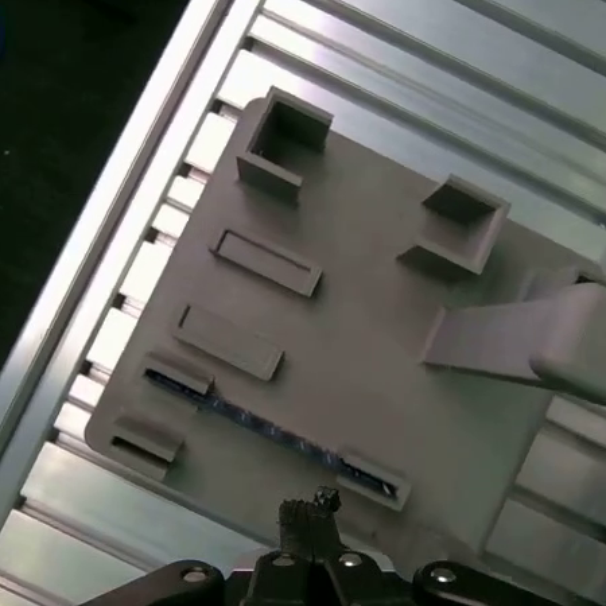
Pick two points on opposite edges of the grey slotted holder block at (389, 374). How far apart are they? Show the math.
Actual size: about 21.6 cm
Endpoints: (168, 265), (530, 444)
Size in pixels = sqrt((530 - 168)^2 + (444 - 265)^2) = 404 px
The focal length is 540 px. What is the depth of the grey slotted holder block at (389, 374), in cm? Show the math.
Depth = focal length * actual size / size in pixels = 540 * 21.6 / 404 = 28.9 cm
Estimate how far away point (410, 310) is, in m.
0.28
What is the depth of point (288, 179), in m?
0.24
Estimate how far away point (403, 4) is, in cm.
29.7
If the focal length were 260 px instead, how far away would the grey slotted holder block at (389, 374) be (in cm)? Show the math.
Depth = focal length * actual size / size in pixels = 260 * 21.6 / 404 = 13.9 cm
